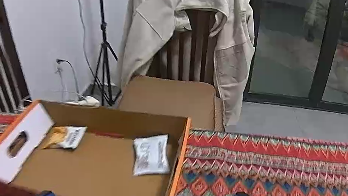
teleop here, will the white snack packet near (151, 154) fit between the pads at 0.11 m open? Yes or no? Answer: yes
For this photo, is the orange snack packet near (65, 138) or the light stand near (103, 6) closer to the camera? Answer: orange snack packet
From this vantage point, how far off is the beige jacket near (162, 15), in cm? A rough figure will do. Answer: 106
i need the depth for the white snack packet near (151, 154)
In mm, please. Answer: 509
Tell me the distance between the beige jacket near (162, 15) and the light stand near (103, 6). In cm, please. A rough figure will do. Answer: 68
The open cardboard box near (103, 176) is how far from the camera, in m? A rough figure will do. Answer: 0.49
